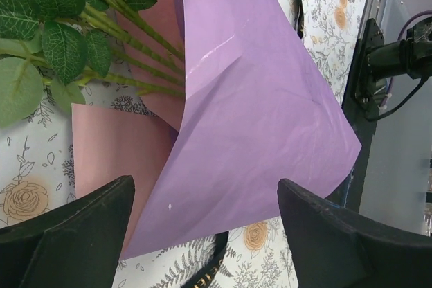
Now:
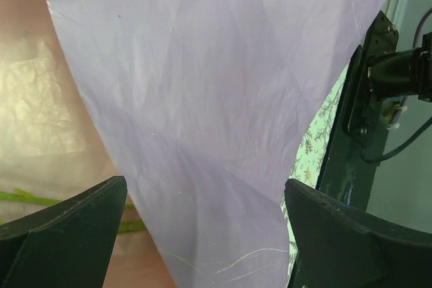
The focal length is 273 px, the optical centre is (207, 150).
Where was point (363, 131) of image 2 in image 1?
[365, 100]
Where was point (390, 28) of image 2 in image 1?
[379, 32]
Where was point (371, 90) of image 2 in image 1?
[370, 70]
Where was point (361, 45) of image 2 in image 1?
[361, 39]
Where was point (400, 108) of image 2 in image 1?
[386, 95]
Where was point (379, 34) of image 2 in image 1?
[372, 34]
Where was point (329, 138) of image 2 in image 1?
[343, 99]
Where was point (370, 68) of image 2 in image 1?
[368, 55]
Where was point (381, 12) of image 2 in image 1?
[372, 19]
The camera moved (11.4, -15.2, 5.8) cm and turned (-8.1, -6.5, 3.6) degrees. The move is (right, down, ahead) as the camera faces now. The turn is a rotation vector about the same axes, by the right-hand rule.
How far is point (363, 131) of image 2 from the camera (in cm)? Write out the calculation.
In image 1: (365, 100)
Lens distortion: small
With the camera's turn undone = (365, 100) rotated by (8.1, 6.5, -3.6) degrees = (412, 41)
Shift in y = 41 − 131 = -90 px
Pixels from centre = 41 − 150 = -109 px
Depth = (focal length × move down − pixels from centre × move ahead) / shift = (273 × (-15.2) − (-109) × 5.8) / (-90) = (-4149.6 − (-632.2)) / (-90) = -3517.4 / (-90) = 39.1 cm
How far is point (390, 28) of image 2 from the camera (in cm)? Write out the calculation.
In image 1: (379, 32)
Lens distortion: small
With the camera's turn undone = (379, 32) rotated by (8.1, 6.5, -3.6) degrees = (433, -44)
Shift in y = -44 − 28 = -72 px
Pixels from centre = -44 − 150 = -194 px
Depth = (focal length × move down − pixels from centre × move ahead) / shift = (273 × (-15.2) − (-194) × 5.8) / (-72) = (-4149.6 − (-1125.2)) / (-72) = -3024.4 / (-72) = 42.0 cm
